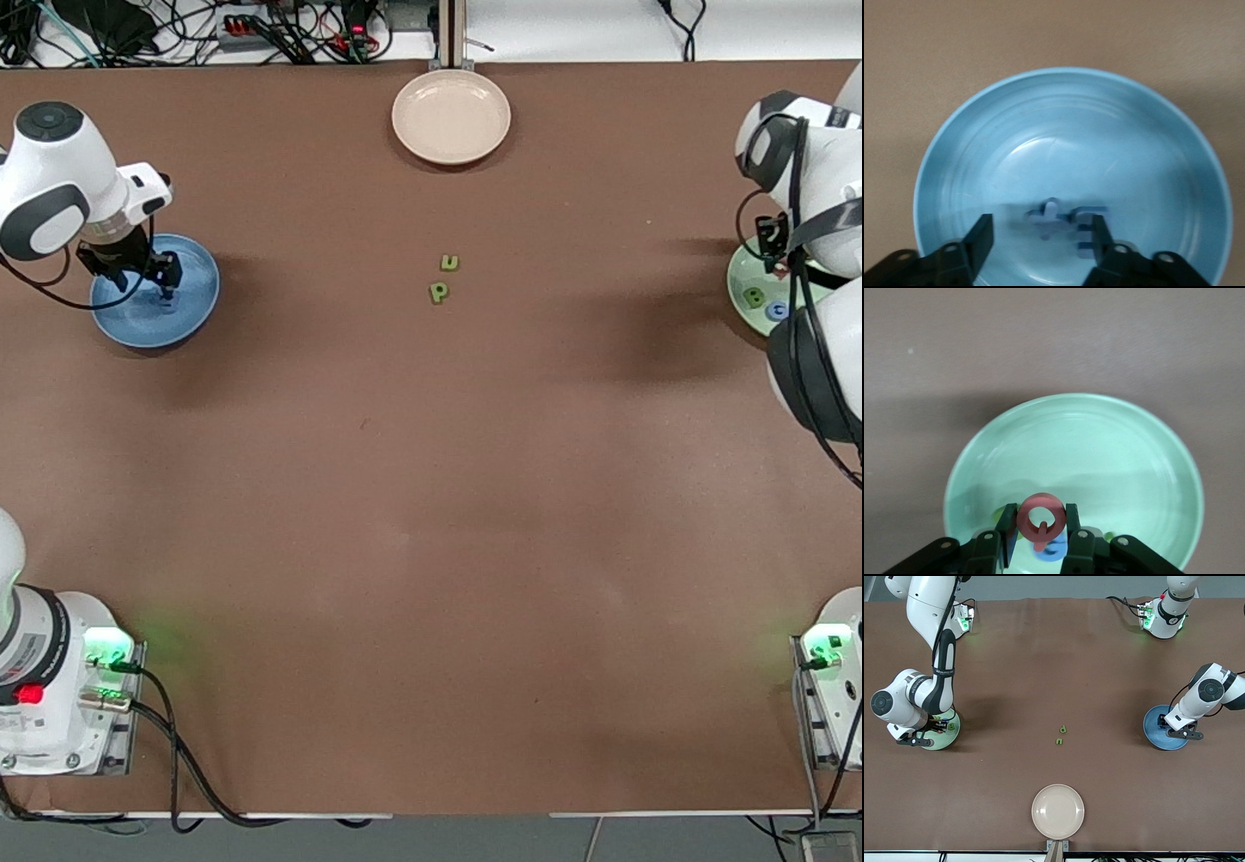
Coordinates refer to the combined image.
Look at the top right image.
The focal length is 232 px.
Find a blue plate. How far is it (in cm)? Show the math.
Pixel: (1072, 71)
Edges: (917, 176), (1225, 176)
Span in the image = 1225 - 917 = 308 px
Real span ≈ 18.6 cm
Distance = focal length · real span / span in the image = 232 · 18.6 / 308 = 14.0 cm
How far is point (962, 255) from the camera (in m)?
0.107
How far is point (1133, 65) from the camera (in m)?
0.152
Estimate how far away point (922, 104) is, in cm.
16.8
